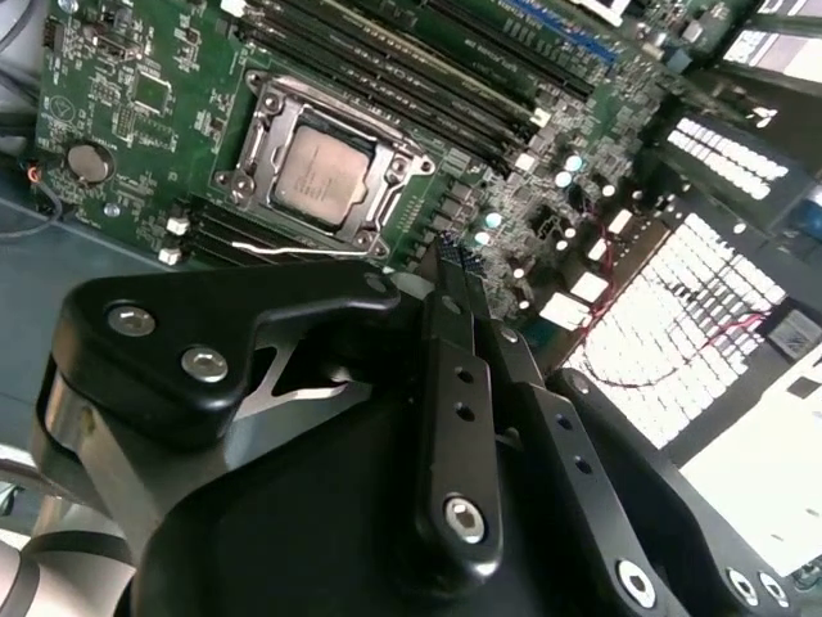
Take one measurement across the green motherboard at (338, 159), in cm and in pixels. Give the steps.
Real size ≈ 31.3 cm
Endpoints: (40, 159), (632, 159)
Size in the image = 632 - 40 = 592 px
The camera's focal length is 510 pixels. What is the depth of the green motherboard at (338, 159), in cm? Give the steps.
Depth = focal length · real size / size in the image = 510 · 31.3 / 592 = 27.0 cm
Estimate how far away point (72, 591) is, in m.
0.305
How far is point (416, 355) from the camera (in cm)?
10.1
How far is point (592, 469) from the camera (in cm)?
8.1
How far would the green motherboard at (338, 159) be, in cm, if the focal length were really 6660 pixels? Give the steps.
Depth = focal length · real size / size in the image = 6660 · 31.3 / 592 = 352.1 cm
